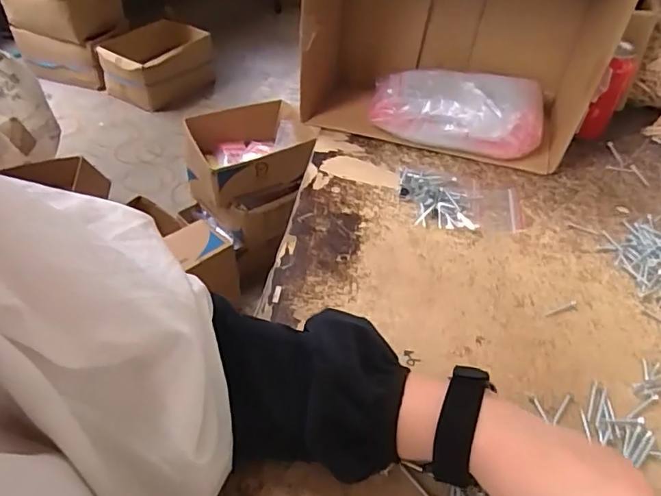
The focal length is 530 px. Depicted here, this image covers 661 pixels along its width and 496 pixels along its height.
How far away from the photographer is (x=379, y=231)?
0.547 m

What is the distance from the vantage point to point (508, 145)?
2.055ft

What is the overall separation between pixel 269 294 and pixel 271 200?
1.007 m

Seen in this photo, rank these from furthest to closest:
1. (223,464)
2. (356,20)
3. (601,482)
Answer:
(356,20)
(223,464)
(601,482)

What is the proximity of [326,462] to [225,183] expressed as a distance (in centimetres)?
108.8

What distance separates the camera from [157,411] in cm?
28.1

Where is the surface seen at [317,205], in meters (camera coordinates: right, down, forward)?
(-0.014, -0.045, 0.572)

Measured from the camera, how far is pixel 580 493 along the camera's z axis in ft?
0.893

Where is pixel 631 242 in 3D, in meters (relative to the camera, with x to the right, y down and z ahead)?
(0.311, -0.006, 0.549)

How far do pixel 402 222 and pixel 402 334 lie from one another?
0.148 m

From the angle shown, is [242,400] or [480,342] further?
[480,342]

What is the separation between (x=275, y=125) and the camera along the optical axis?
1.497 m

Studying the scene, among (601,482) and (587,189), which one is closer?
(601,482)

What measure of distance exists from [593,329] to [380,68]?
0.545 metres

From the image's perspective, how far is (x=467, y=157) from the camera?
646 millimetres

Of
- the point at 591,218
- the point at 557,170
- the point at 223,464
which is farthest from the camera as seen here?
the point at 557,170

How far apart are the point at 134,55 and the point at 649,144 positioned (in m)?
2.167

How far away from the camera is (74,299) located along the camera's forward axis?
248 mm

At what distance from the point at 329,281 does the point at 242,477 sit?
0.191m

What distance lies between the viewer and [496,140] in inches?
24.47

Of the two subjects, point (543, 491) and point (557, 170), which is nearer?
point (543, 491)

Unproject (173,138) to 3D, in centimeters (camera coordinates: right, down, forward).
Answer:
(-58.4, -40.9, 198.1)

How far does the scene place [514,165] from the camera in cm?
64.0
